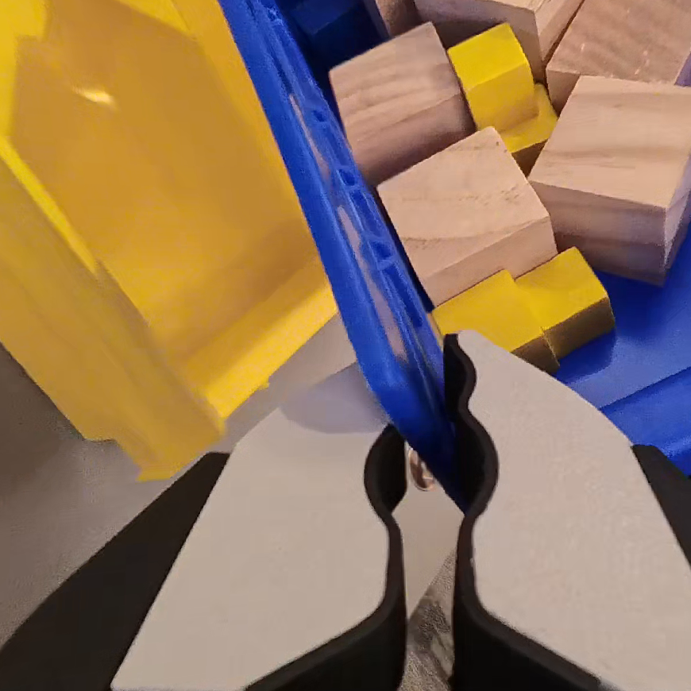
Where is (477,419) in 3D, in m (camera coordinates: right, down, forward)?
(0.022, 0.012, 0.097)

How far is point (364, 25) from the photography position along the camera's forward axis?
25.7 cm

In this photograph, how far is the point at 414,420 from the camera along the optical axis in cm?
10.6

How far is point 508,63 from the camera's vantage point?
0.616 feet

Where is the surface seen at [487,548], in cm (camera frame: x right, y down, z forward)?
(1.8, 2.5, 7.5)

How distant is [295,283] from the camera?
0.361 m

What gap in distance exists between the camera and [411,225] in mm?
181

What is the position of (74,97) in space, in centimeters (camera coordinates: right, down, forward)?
(-11.4, -10.7, 31.4)

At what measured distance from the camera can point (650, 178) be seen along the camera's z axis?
15.8 centimetres

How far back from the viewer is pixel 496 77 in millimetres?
189

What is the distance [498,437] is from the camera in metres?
0.093

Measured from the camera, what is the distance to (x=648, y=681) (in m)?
0.057
